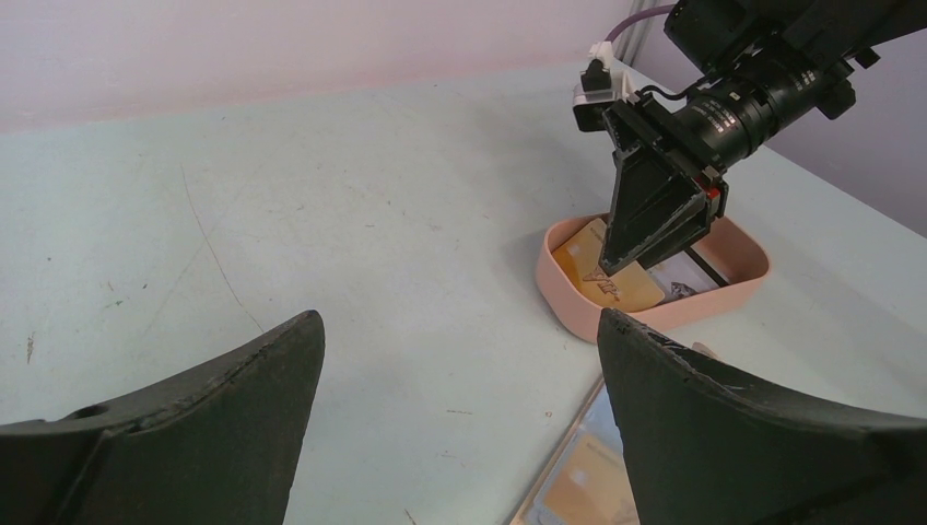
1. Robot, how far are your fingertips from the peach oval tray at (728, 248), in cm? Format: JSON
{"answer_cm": 34.9}
